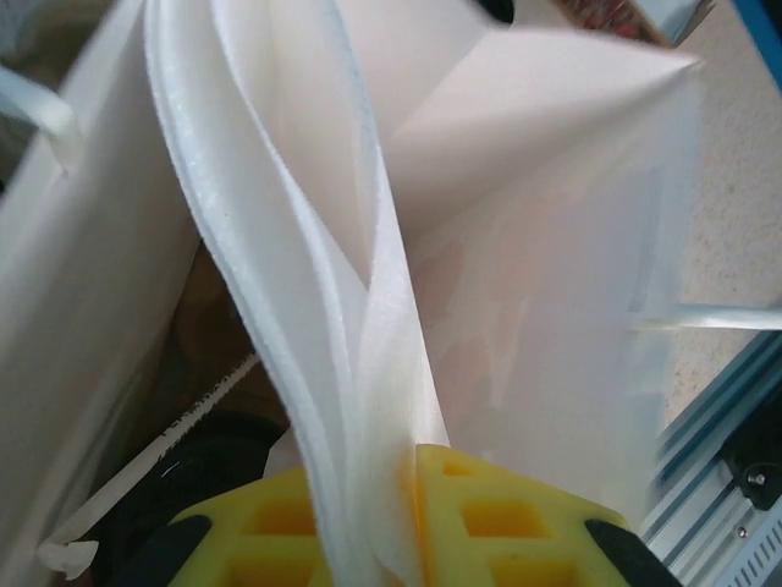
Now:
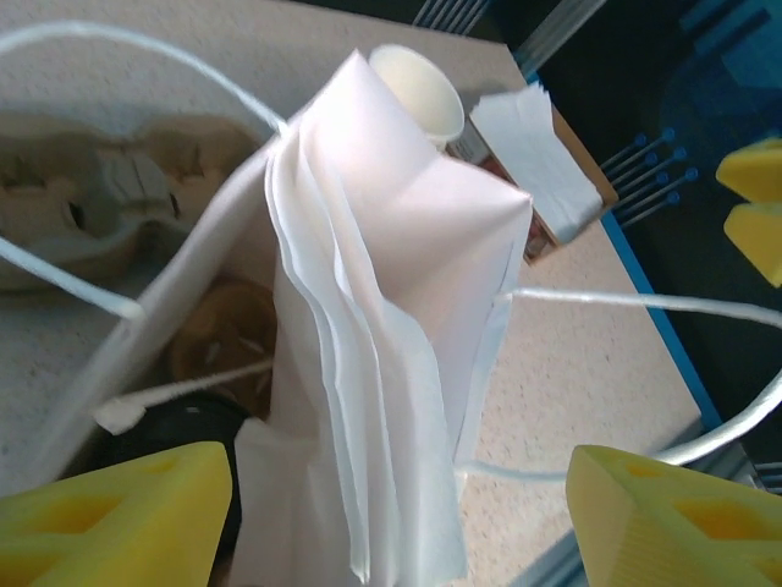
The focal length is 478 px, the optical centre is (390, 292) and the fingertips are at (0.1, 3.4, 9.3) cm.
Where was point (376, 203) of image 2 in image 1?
[387, 122]
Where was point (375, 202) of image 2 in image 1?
[385, 120]
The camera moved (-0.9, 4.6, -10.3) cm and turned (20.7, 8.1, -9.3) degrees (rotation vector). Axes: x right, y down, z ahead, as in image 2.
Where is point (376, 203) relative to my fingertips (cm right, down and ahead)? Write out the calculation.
In image 1: (387, 122)
Lens distortion: small
Corrected for the turn = (387, 122) rotated by (-20.7, -8.1, 9.3) degrees = (333, 297)
Shift in y = 297 - 203 = 94 px
Pixels from centre = 297 - 292 = 5 px
Depth = (focal length × move down - pixels from centre × move ahead) / shift = (478 × 4.6 - 5 × (-10.3)) / 94 = (2198.8 - (-51.5)) / 94 = 2250.3 / 94 = 23.9 cm
Right of the camera = (x - centre x) × depth / focal length = (376 - 390) × 23.9 / 478 = -0.7 cm
Down from the camera = (y - centre y) × depth / focal length = (203 - 292) × 23.9 / 478 = -4.5 cm
From the fingertips = (right, down, depth) - fingertips = (-0.7, -4.5, 23.9) - (0.1, 3.4, 9.3) = (-0.8, -7.9, 14.6) cm
Would the fingertips close on that exact spot? no
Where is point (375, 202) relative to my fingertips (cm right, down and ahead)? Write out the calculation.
In image 1: (385, 120)
Lens distortion: small
Corrected for the turn = (385, 120) rotated by (-20.7, -8.1, 9.3) degrees = (332, 294)
Shift in y = 294 - 202 = 92 px
Pixels from centre = 294 - 292 = 2 px
Depth = (focal length × move down - pixels from centre × move ahead) / shift = (478 × 4.6 - 2 × (-10.3)) / 92 = (2198.8 - (-20.6)) / 92 = 2219.4 / 92 = 24.1 cm
Right of the camera = (x - centre x) × depth / focal length = (375 - 390) × 24.1 / 478 = -0.8 cm
Down from the camera = (y - centre y) × depth / focal length = (202 - 292) × 24.1 / 478 = -4.5 cm
From the fingertips = (right, down, depth) - fingertips = (-0.8, -4.5, 24.1) - (0.1, 3.4, 9.3) = (-0.9, -7.9, 14.8) cm
Would the fingertips close on that exact spot? no
